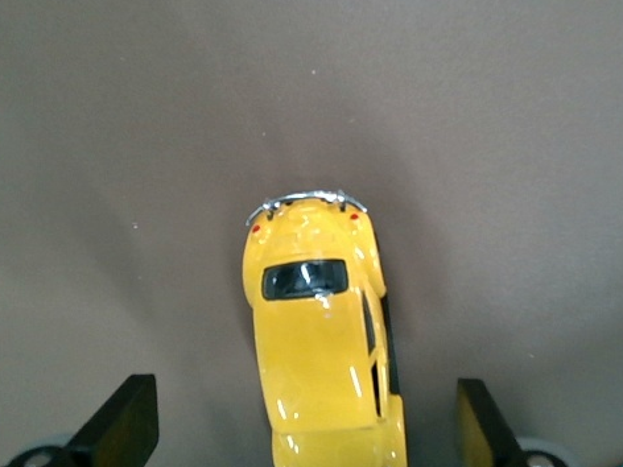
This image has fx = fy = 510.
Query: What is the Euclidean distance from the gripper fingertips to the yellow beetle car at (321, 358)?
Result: 14 mm
